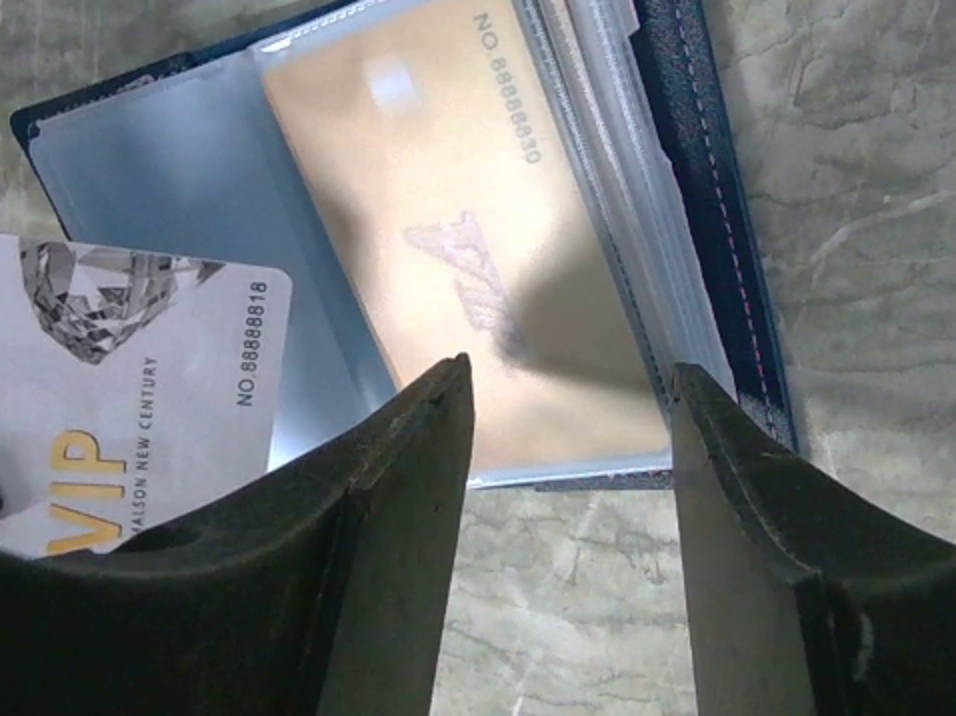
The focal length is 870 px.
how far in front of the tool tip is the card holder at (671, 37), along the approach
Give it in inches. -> 1.4
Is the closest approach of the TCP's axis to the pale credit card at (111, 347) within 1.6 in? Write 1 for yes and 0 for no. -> 0
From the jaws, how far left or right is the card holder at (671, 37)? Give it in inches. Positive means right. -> 0.7
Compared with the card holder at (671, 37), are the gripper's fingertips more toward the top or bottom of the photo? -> bottom
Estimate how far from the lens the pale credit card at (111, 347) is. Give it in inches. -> 5.9
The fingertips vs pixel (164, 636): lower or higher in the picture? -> higher
